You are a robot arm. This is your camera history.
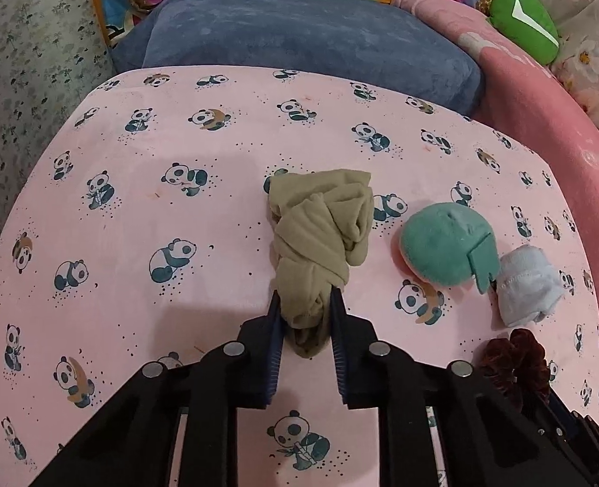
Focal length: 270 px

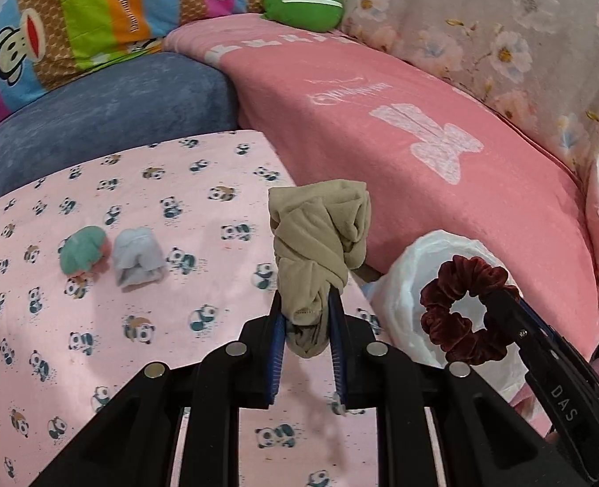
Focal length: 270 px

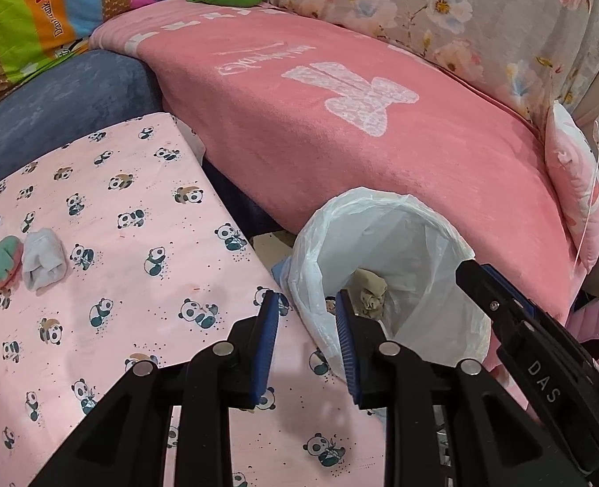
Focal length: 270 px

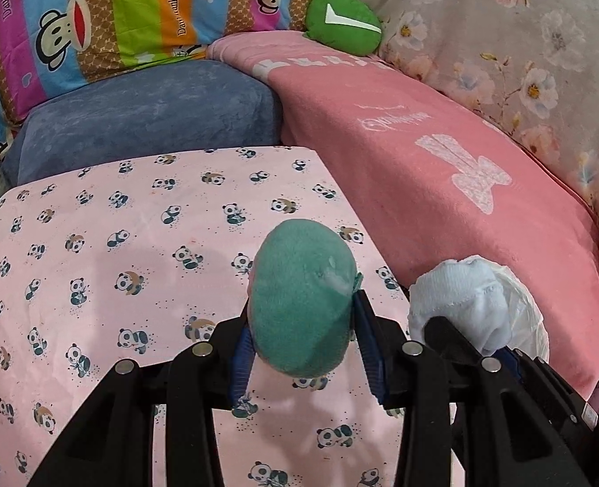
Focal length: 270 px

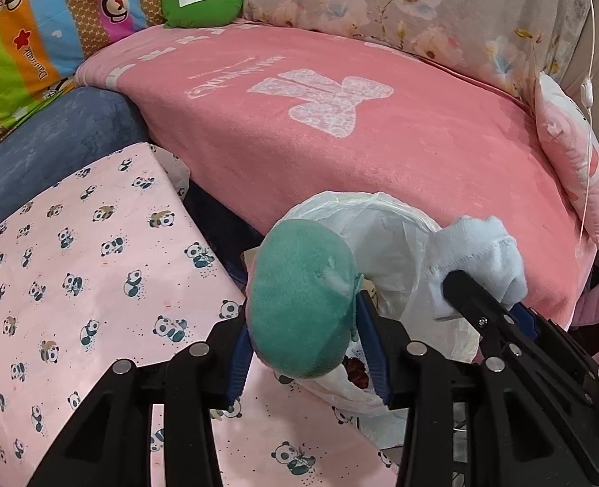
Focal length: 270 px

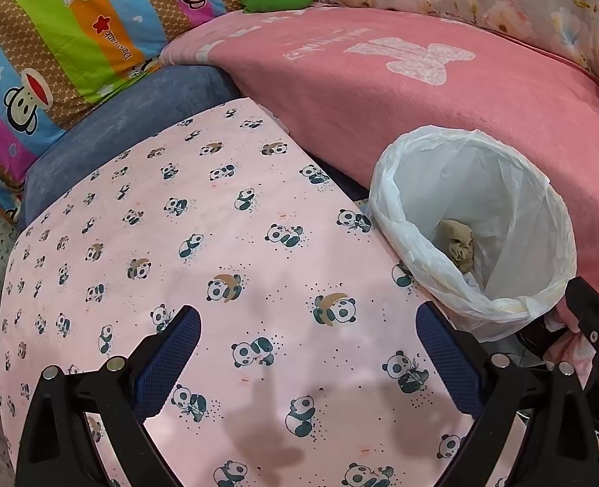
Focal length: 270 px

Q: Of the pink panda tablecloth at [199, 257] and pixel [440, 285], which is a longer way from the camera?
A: The pink panda tablecloth at [199, 257]
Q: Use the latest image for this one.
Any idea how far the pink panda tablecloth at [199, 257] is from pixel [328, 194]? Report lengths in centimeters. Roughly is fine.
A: 15 cm
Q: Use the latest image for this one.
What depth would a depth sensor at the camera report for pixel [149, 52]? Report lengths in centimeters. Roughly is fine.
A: 74 cm
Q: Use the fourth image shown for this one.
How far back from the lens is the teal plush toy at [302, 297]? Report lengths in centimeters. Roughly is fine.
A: 10 cm
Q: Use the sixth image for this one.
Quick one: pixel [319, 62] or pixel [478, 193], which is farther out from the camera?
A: Pixel [319, 62]
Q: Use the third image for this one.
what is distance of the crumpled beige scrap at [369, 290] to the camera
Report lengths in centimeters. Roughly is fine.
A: 44 cm
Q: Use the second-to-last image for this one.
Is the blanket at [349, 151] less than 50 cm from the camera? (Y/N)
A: Y
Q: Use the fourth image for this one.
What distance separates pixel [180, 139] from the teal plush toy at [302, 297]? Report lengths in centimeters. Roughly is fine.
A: 61 cm
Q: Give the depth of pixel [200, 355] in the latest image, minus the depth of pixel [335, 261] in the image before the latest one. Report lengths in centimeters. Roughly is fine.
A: 11 cm
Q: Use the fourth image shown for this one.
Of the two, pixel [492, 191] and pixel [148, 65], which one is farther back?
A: Pixel [148, 65]
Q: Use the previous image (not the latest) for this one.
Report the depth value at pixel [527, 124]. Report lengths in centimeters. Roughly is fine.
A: 52 cm
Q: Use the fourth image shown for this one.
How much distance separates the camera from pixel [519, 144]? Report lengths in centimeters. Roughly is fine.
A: 74 cm
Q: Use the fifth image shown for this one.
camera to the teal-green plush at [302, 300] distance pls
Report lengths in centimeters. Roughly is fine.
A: 10 cm
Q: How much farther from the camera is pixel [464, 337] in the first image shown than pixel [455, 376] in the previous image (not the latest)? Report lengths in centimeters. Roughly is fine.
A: 9 cm
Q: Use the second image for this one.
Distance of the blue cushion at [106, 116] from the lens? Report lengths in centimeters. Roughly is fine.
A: 45 cm
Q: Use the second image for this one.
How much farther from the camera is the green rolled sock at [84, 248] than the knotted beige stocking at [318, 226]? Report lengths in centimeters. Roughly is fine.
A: 10 cm
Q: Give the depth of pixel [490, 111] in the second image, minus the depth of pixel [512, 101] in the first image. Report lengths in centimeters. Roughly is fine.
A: 32 cm
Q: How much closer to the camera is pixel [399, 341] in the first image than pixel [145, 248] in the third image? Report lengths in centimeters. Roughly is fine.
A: 11 cm
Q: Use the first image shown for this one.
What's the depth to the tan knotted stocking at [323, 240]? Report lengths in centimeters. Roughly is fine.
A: 13 cm
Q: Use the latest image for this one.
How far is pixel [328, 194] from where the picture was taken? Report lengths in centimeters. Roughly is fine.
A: 29 cm
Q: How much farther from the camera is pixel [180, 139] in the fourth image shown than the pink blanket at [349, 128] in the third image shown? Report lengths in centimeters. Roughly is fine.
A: 20 cm
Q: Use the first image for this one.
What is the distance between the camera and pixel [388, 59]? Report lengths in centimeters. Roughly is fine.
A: 39 cm
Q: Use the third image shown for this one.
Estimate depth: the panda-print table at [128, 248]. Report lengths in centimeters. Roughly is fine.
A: 25 cm
